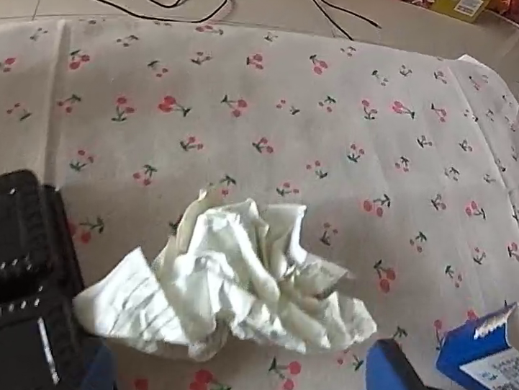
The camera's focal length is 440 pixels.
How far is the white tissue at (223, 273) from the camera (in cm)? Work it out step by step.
Physical span ~ 9.4 cm
Edges: (98, 282), (340, 266)
Span in the image = sqrt((340 - 98)**2 + (282 - 266)**2) = 243 px
Depth = focal length * physical span / span in the image = 440 * 9.4 / 243 = 17.0 cm
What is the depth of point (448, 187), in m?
0.263
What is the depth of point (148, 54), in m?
0.251
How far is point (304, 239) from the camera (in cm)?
22.3
